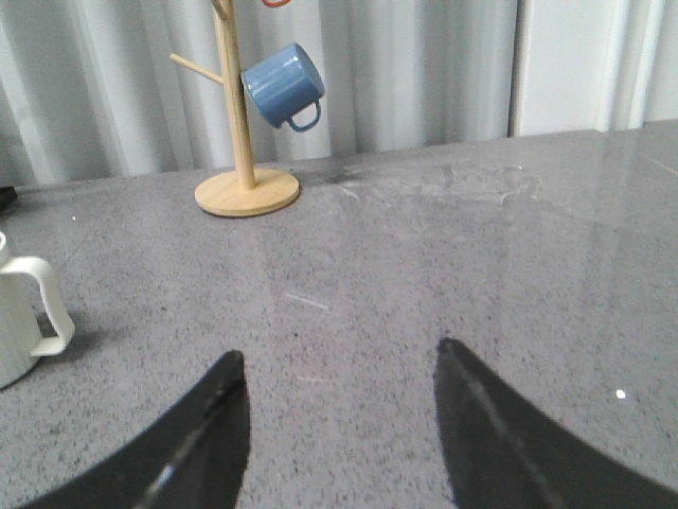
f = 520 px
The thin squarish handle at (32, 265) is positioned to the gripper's left.
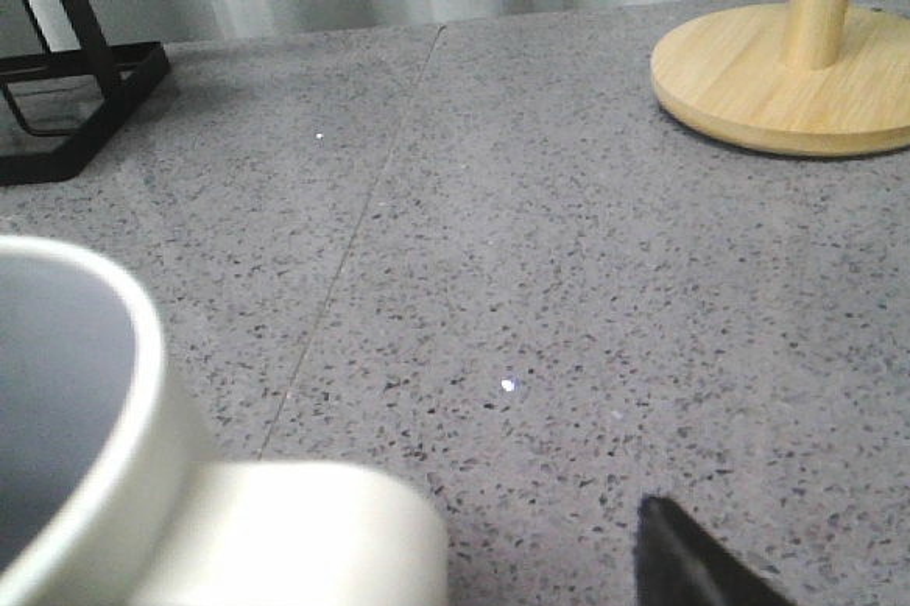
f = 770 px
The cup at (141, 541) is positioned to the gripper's left.
